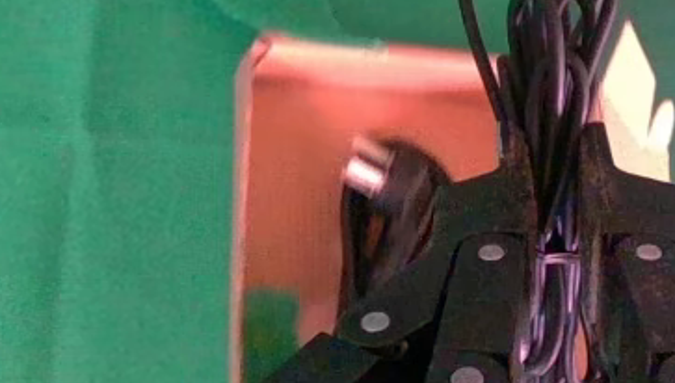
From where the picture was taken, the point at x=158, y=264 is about 15.0 in away.
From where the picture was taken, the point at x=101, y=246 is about 14.8 in away.
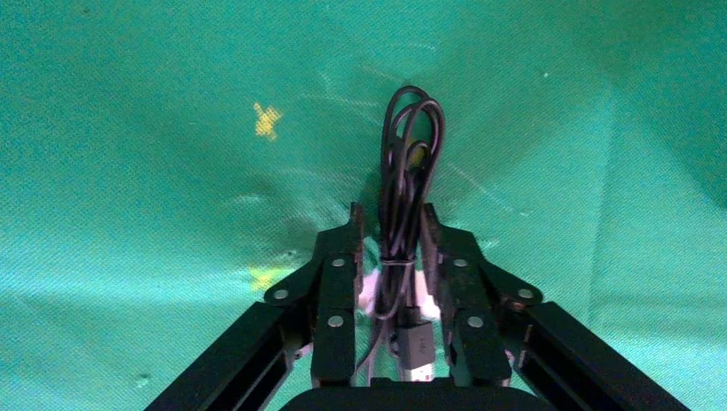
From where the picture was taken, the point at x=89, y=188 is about 6.2 in away.
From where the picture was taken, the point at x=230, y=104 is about 6.3 in away.
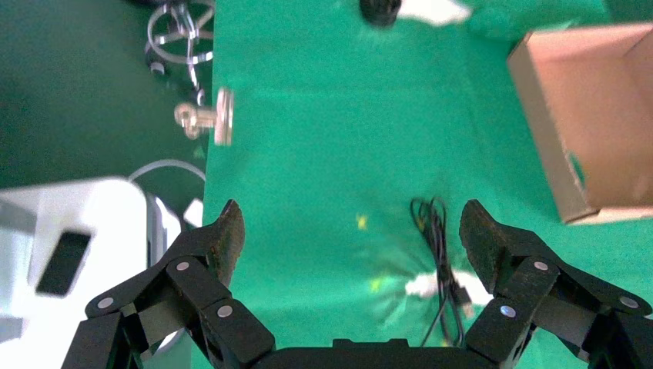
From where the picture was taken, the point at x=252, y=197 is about 14.8 in away.
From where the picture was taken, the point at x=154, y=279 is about 3.8 in away.
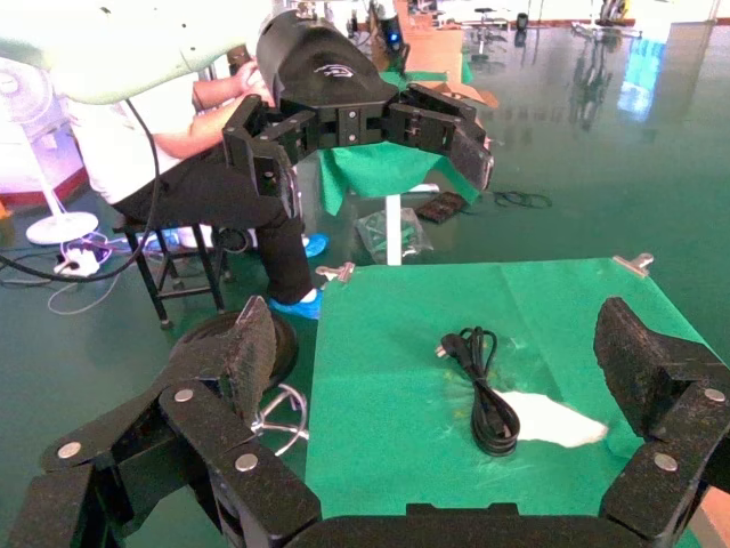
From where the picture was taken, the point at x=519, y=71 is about 189.0 in away.
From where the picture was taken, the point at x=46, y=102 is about 98.0 in away.
